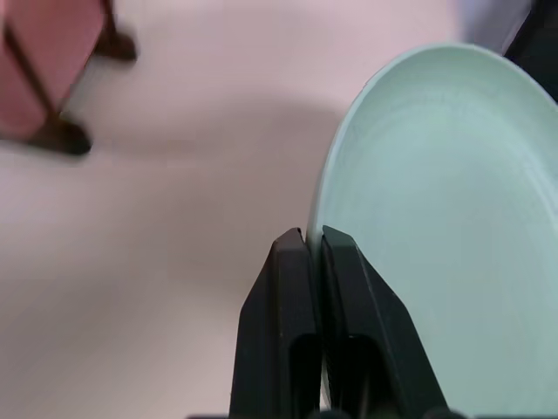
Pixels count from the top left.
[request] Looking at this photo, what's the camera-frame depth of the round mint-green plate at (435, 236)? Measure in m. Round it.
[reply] about 0.14 m
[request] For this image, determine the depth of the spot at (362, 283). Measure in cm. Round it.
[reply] about 7 cm
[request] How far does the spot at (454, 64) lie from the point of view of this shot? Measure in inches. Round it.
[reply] about 6 in
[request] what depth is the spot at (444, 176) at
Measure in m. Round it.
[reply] about 0.15 m
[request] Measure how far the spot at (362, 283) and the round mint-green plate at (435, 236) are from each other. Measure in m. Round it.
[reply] about 0.08 m
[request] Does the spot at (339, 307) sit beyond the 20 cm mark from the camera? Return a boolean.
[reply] false
